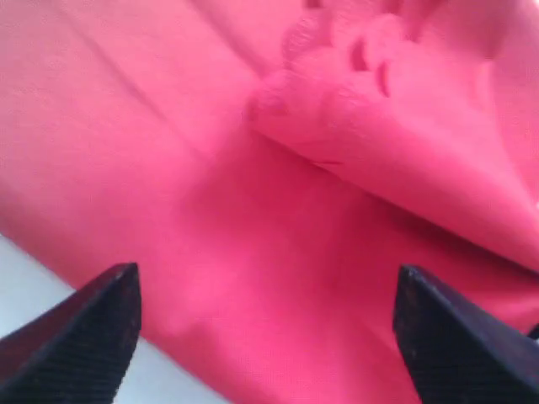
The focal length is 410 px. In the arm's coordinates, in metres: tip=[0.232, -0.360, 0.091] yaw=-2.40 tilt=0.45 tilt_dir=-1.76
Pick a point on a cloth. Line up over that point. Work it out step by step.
Cloth: at (146, 109)
Where the gripper would land: (203, 230)
Gap right in the picture ≈ -0.025 m
Gap up in the picture ≈ 0.058 m
Picture right, in the arm's axes = (cos(yaw), sin(yaw)) = (cos(-2.40), sin(-2.40)) = (-0.737, -0.675)
Picture up, in the arm's axes = (-sin(yaw), cos(yaw)) = (0.675, -0.737)
Move = gap right · picture right + gap up · picture up = -0.025 · (-0.737, -0.675) + 0.058 · (0.675, -0.737) = (0.058, -0.026) m
Target = tip + move = (0.232, -0.360) + (0.058, -0.026) = (0.290, -0.386) m
Length of the move = √(0.058² + (-0.026)²) = 0.064 m
Lined up already (within 0.02 m)? 0.064 ≥ 0.02, so no
